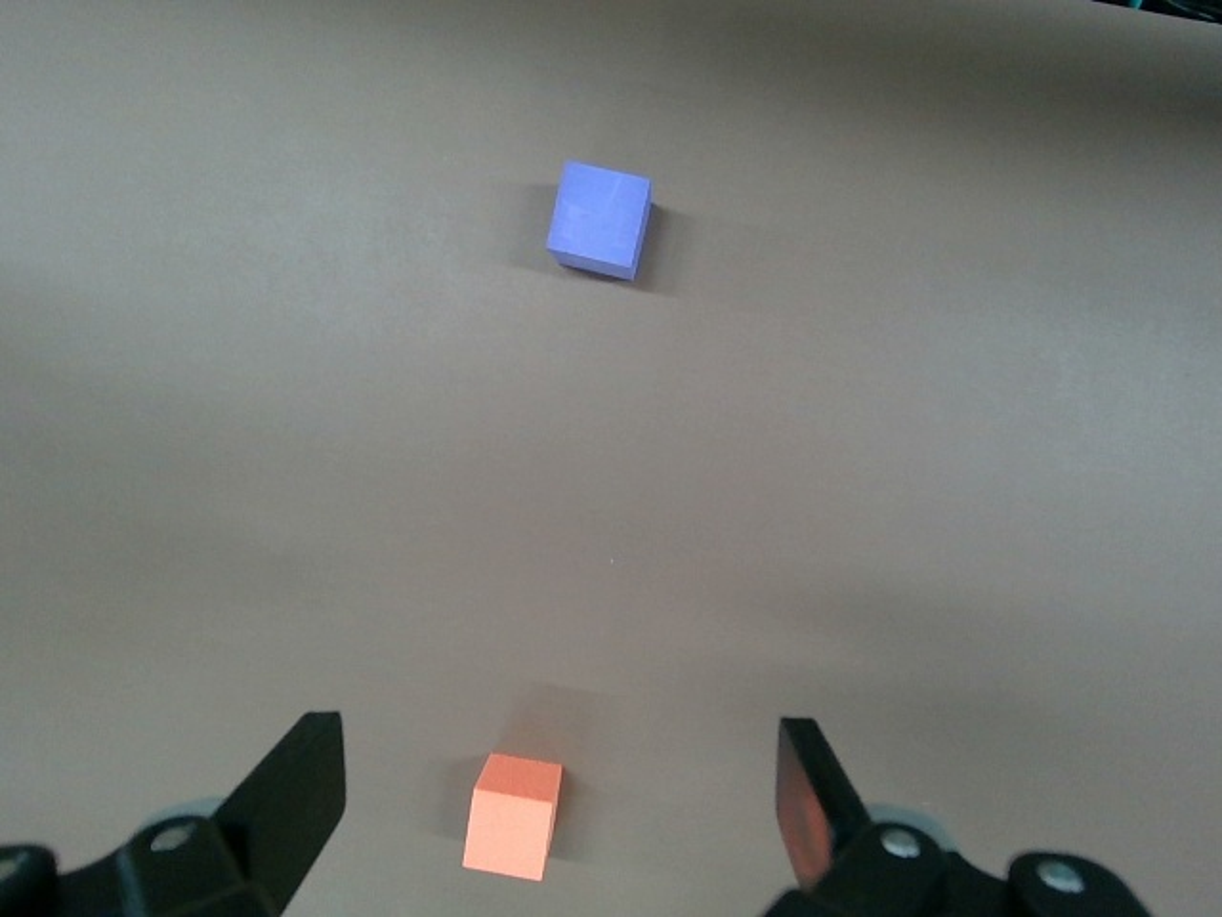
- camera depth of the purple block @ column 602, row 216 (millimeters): 495
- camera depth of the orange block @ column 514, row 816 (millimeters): 545
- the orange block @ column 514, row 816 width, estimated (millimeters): 62
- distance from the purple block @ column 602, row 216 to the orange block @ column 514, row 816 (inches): 17.1
